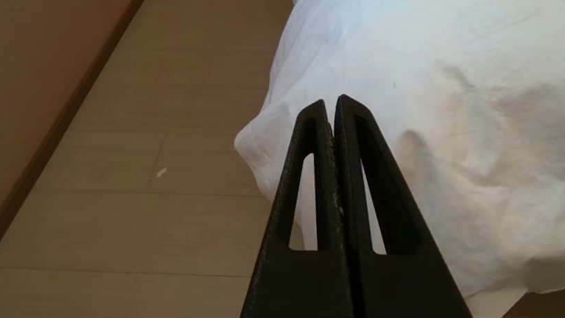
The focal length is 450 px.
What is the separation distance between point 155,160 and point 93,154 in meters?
0.153

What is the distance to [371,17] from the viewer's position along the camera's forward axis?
474mm

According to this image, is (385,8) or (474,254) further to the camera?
(385,8)

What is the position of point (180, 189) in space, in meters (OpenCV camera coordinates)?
(-0.226, 0.066, 1.013)

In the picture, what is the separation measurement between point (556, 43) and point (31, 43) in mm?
1030

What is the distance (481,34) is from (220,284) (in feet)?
2.107

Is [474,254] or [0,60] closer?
[474,254]

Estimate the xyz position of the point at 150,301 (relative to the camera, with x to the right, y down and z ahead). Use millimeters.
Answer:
(-239, 258, 832)

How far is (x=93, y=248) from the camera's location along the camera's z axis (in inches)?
35.75

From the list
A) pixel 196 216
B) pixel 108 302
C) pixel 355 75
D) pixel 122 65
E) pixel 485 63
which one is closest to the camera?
pixel 485 63

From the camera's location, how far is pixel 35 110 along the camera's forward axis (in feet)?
3.383

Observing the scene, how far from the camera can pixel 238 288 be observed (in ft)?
2.780

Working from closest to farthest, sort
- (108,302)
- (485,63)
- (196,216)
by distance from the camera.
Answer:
(485,63), (108,302), (196,216)

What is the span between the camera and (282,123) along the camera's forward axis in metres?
0.542

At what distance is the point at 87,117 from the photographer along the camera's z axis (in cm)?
117.7

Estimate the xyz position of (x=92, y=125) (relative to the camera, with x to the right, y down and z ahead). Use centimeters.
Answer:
(-48.6, -8.6, 115.6)

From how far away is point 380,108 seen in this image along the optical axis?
1.383 feet

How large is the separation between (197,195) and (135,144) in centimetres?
23.6

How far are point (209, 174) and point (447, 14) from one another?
0.721 meters

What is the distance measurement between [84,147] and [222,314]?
0.564 meters

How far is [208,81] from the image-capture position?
4.222 feet

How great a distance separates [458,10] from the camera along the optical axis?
423 millimetres

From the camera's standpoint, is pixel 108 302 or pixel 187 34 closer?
pixel 108 302
